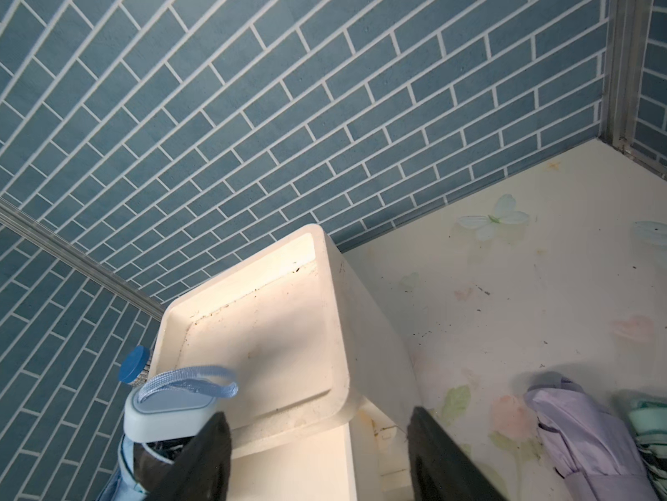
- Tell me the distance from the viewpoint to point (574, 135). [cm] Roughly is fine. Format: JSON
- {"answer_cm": 56}
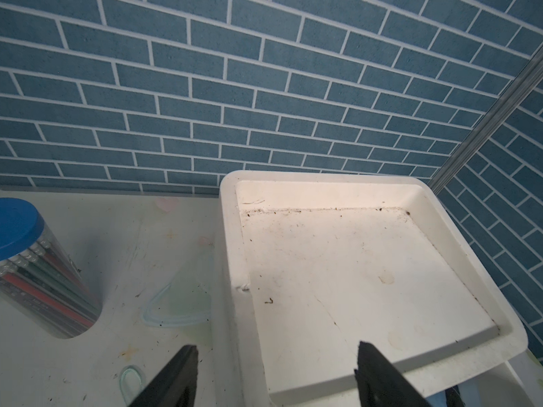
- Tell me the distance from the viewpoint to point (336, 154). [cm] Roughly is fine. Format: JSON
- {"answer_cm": 60}
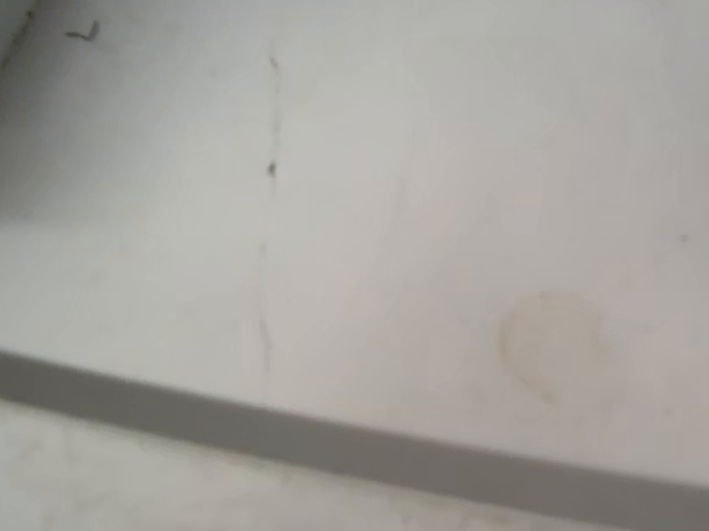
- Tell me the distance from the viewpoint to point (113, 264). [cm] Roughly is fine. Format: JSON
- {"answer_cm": 12}
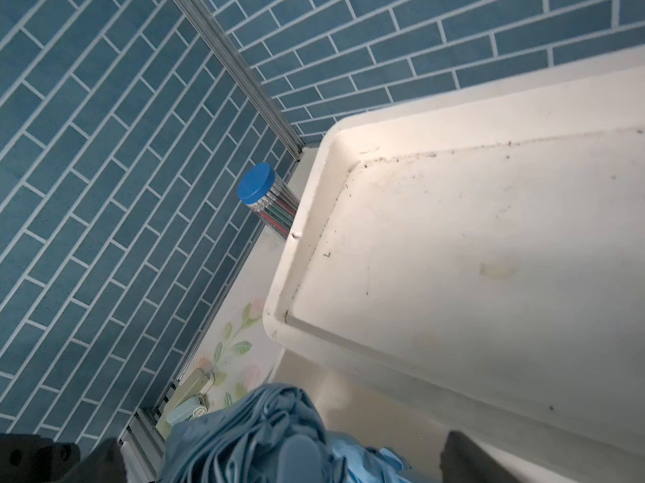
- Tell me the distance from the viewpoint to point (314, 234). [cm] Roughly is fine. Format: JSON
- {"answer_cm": 30}
